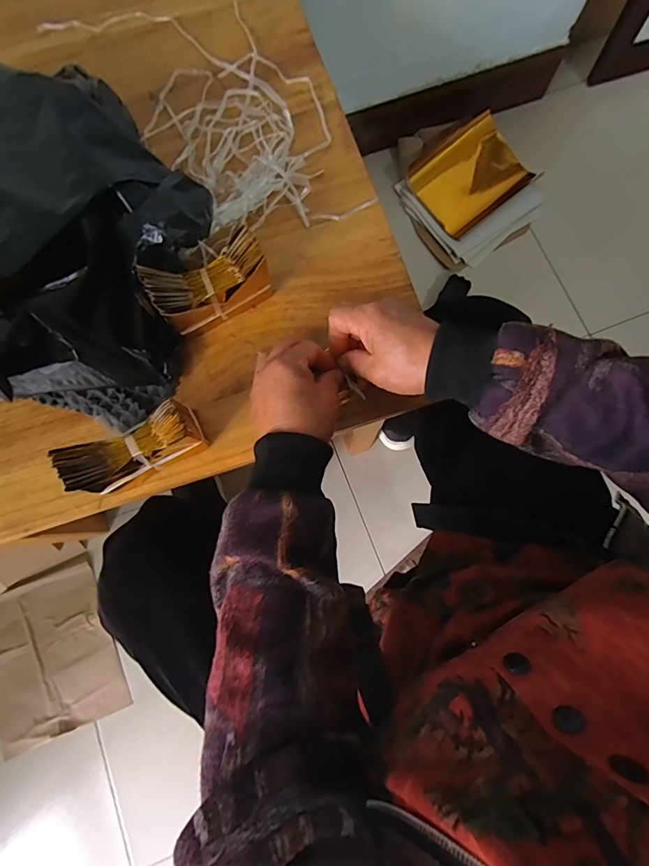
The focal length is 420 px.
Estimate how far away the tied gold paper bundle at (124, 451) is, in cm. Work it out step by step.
Endpoints: (59, 480), (198, 420)
Real span: about 13.0 cm
Apparent span = sqrt((198 - 59)^2 + (480 - 420)^2) = 151 px
Distance from the camera = focal length * real span / apparent span = 420 * 13.0 / 151 = 36.2 cm
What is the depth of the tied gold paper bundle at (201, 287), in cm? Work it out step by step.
Endpoints: (151, 304), (266, 258)
Real span: about 11.5 cm
Apparent span = sqrt((266 - 151)^2 + (304 - 258)^2) = 124 px
Distance from the camera = focal length * real span / apparent span = 420 * 11.5 / 124 = 39.0 cm
